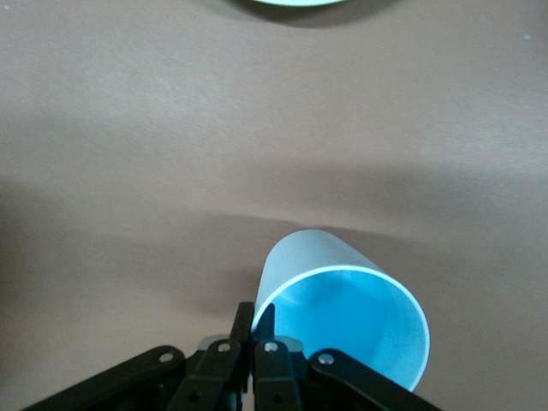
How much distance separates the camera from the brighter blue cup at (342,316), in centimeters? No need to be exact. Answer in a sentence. The z-distance from the camera to the brighter blue cup at (342,316) is 20 cm.
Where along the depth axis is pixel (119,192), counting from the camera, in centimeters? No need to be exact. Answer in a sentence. Along the camera's viewing axis, pixel (119,192) is 23 cm out.
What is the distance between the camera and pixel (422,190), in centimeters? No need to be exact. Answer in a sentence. Measured from the camera, pixel (422,190) is 22 cm away.
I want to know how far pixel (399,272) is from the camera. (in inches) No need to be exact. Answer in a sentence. In camera coordinates, pixel (399,272) has a depth of 9 in.
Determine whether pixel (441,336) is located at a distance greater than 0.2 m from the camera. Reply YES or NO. YES.
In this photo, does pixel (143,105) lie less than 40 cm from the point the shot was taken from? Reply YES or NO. YES.
